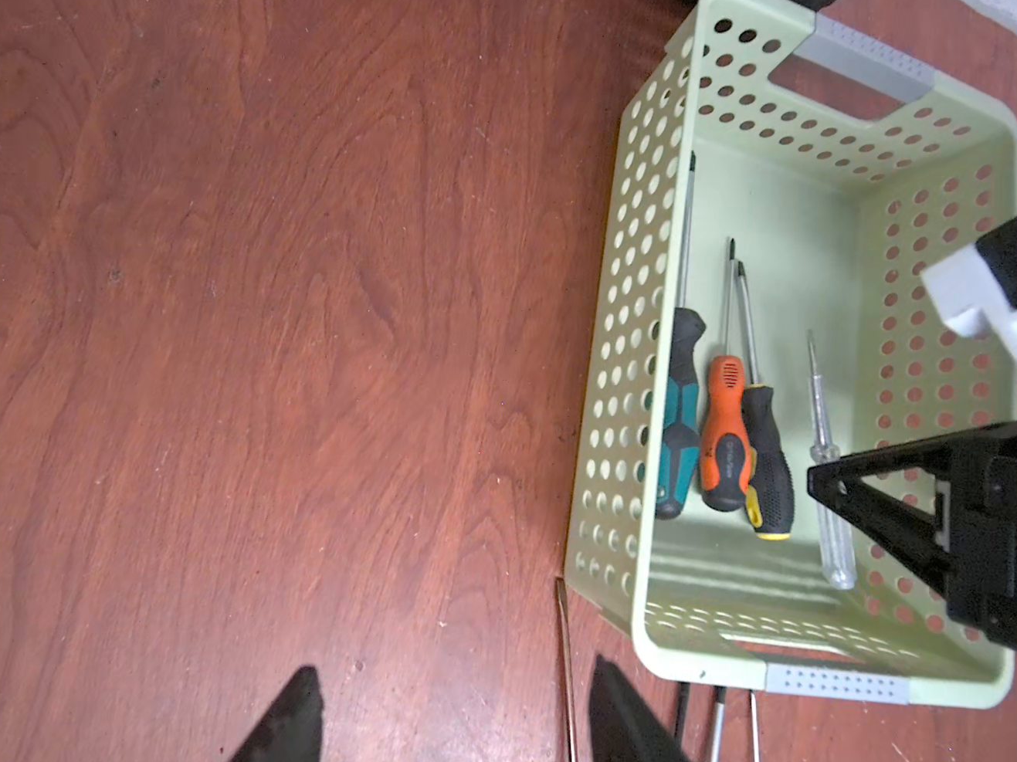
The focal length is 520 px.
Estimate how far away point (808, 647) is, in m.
0.264
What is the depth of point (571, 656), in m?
0.283
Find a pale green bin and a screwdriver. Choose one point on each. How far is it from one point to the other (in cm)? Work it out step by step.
Pale green bin: pixel (845, 201), depth ≈ 36.0 cm
Screwdriver: pixel (727, 458), depth ≈ 29.1 cm
Offset across the image ≈ 19.6 cm
Depth offset = 36.0 − 29.1 = 6.9 cm
Distance = √(offset across the image² + depth offset²) = √(19.6² + 6.9²) = 20.8 cm
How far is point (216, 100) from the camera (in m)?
0.268
